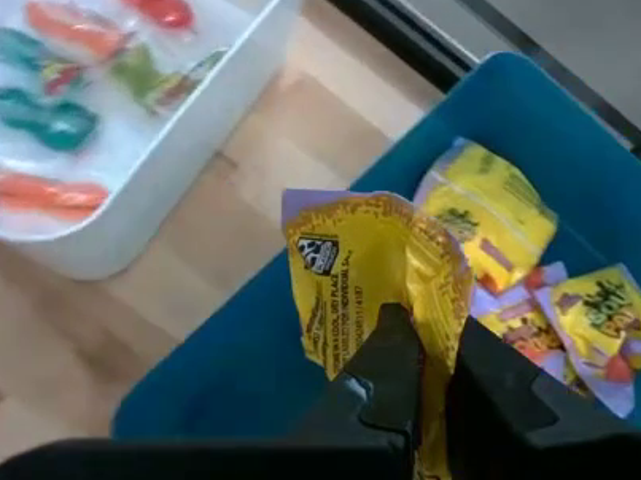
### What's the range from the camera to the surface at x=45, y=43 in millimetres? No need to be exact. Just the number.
264

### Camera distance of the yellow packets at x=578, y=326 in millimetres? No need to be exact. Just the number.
261

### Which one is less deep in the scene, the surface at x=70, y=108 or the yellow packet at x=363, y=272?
yellow packet at x=363, y=272

